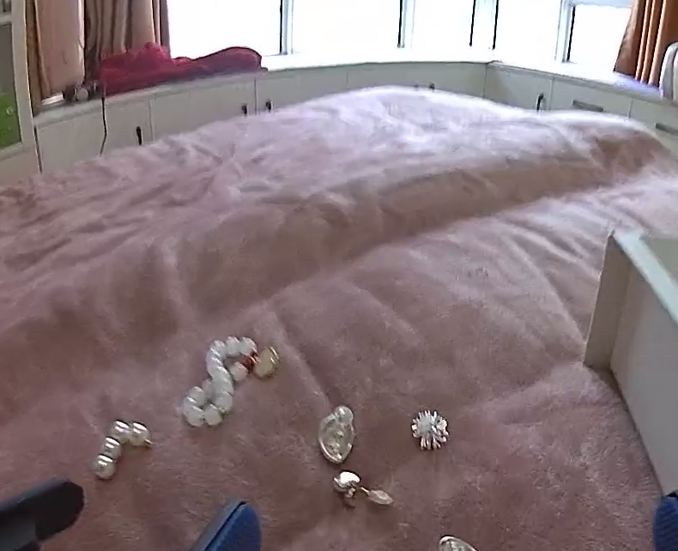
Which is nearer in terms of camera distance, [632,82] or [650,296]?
[650,296]

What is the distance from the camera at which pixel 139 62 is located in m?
1.53

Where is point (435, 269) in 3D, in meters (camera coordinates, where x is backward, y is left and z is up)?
(-0.391, -0.072, 0.004)

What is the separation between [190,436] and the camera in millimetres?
270

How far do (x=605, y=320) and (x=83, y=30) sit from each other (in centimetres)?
174.6

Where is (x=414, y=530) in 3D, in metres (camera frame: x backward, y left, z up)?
(-0.220, -0.031, -0.116)

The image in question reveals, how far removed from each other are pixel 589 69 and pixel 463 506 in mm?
2340

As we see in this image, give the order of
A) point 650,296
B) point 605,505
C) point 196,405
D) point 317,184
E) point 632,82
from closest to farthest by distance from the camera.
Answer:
point 605,505, point 650,296, point 196,405, point 317,184, point 632,82

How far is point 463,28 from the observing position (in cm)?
275.9

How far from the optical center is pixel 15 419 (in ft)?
0.92

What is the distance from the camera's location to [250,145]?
890 mm

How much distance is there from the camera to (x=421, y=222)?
0.48 meters

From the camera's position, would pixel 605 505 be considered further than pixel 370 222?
No

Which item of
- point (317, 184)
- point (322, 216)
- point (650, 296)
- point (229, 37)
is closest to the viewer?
point (650, 296)

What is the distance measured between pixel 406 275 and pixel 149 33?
1715 millimetres

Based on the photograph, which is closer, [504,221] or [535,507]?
[535,507]

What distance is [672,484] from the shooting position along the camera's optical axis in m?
0.21

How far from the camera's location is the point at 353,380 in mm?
299

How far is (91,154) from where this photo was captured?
140.4 cm

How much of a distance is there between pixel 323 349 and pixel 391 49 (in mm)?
2493

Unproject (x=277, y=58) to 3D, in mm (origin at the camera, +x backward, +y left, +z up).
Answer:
(-2040, 285, 887)

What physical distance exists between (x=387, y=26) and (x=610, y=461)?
267.9 cm

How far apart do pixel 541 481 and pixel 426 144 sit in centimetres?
47.7
